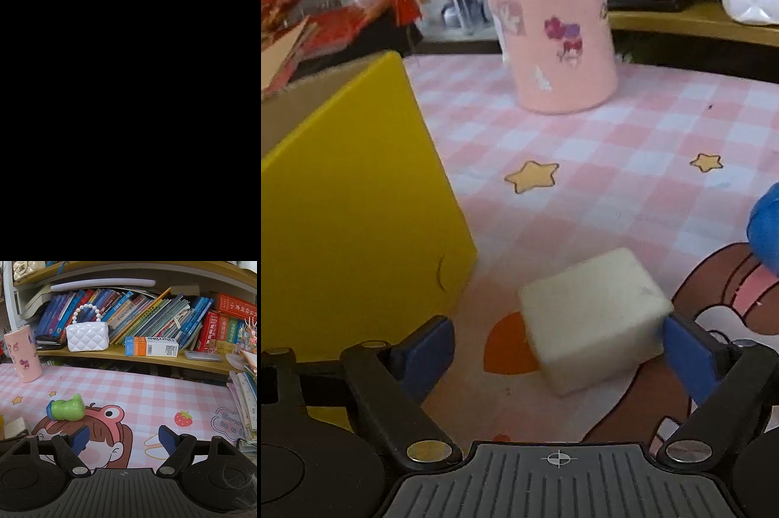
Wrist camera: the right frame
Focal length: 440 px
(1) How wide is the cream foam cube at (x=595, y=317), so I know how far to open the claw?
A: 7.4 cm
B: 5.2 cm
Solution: B
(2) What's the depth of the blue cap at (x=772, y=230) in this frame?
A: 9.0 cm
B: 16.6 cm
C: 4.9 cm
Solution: B
